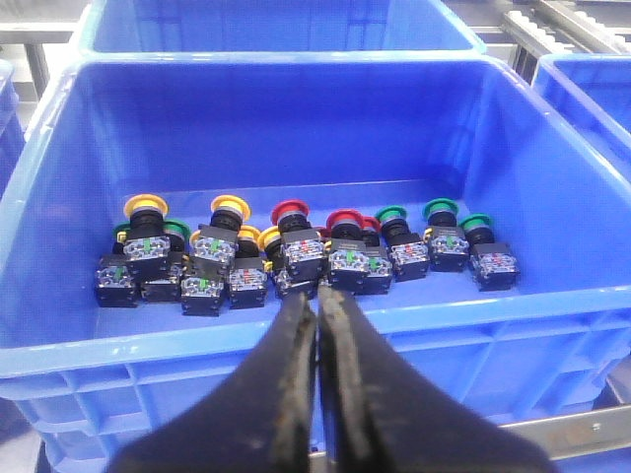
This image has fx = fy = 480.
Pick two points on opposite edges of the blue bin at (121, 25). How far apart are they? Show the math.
True size ≈ 42.6 cm
Edges: (84, 26), (465, 26)
Apparent size = 465 - 84 = 381 px
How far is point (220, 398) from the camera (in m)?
0.07
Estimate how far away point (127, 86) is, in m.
0.46
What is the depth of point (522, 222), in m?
0.47
